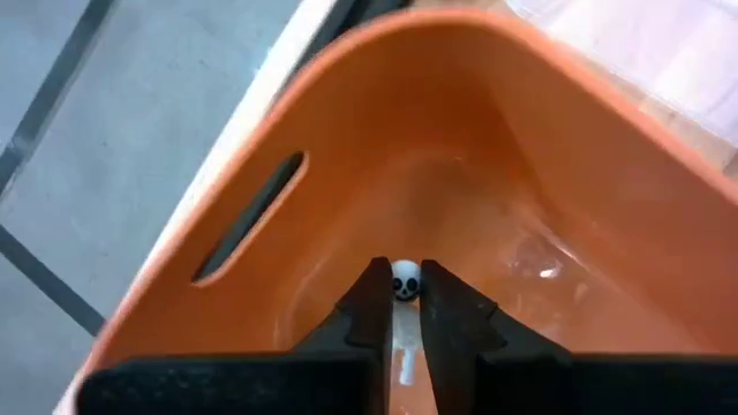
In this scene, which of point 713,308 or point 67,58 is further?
point 67,58

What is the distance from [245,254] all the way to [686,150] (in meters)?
0.109

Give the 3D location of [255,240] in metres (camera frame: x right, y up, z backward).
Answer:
(-0.035, -0.009, -0.112)

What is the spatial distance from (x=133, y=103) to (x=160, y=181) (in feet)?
0.834

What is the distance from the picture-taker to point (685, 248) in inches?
3.62

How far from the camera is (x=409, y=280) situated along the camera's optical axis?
95mm

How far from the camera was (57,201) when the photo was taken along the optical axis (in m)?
1.157

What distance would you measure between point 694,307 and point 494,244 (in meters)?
0.064

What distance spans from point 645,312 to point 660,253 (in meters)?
0.044

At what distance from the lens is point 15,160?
1.189 m

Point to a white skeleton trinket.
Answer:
[404, 284]

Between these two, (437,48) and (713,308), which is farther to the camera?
(713,308)

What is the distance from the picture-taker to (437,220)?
148mm

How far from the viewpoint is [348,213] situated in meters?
0.150

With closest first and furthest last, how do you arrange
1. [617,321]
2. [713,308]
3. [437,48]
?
1. [437,48]
2. [713,308]
3. [617,321]

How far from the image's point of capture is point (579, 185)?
0.349 feet

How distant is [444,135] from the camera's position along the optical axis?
0.441 feet

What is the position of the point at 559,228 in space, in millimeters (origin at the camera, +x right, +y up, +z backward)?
(69, -7, -138)
